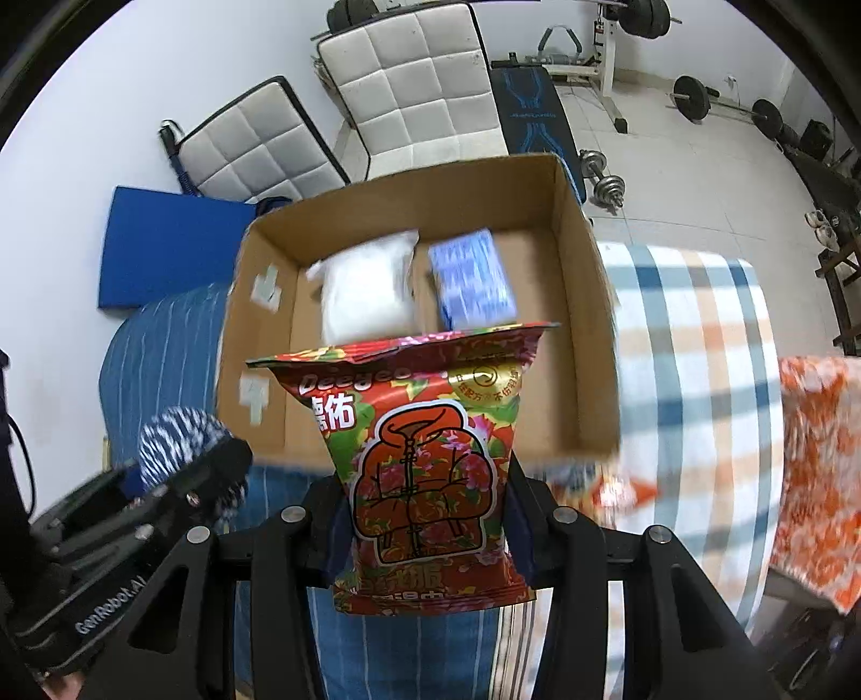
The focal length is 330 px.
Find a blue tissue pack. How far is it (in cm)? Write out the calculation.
Location: (473, 290)
Opposite edges: (437, 293), (504, 272)
Size in pixels = √((504 − 437)² + (293 − 272)²) = 70 px
Actual size ≈ 6.3 cm
Depth = focal length × actual size ÷ size in pixels = 330 × 6.3 ÷ 70 = 29.7 cm
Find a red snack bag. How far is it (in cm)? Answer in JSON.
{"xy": [417, 419], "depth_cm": 9.2}
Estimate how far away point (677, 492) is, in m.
0.268
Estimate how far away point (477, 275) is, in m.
0.277
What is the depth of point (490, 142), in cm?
77.8
